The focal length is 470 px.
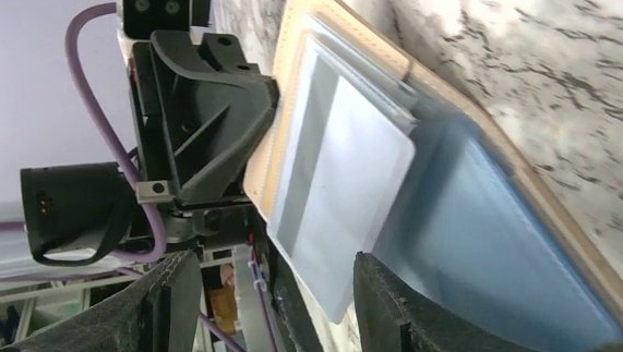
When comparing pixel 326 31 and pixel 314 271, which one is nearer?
pixel 326 31

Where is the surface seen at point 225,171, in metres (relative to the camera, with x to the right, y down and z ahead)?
(-0.040, -0.002, 0.220)

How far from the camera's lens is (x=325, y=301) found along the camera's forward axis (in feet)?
0.592

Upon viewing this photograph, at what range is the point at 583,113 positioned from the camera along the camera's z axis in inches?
3.68

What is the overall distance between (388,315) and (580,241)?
43 millimetres

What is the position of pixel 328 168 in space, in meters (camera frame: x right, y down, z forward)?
(0.006, -0.002, 0.159)

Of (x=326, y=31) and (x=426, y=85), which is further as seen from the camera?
(x=326, y=31)

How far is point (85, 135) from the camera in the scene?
72.3cm

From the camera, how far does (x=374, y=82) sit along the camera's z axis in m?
0.137

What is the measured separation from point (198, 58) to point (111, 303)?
7.16 inches

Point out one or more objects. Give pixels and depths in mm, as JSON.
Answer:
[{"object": "whitish credit card", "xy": [339, 181], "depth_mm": 155}, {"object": "light blue card", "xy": [492, 241], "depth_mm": 116}]

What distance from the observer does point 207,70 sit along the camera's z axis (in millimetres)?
242

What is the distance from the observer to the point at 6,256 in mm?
336

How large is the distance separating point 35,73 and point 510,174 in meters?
0.711

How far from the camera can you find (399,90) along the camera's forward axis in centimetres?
13.2

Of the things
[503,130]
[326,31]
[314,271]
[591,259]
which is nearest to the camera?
[591,259]

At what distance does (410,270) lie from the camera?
0.150 m

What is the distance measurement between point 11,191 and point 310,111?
0.746 metres
